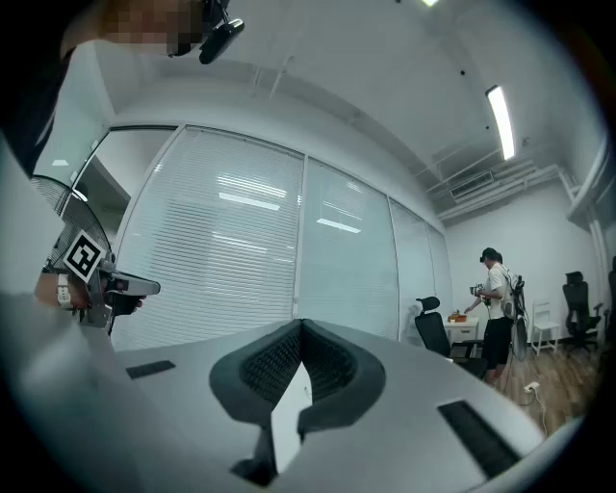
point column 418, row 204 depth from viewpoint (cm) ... 198.5
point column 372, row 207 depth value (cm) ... 139.3
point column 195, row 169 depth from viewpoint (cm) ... 76.3
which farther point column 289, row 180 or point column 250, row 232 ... point column 289, row 180
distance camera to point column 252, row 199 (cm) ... 88.5
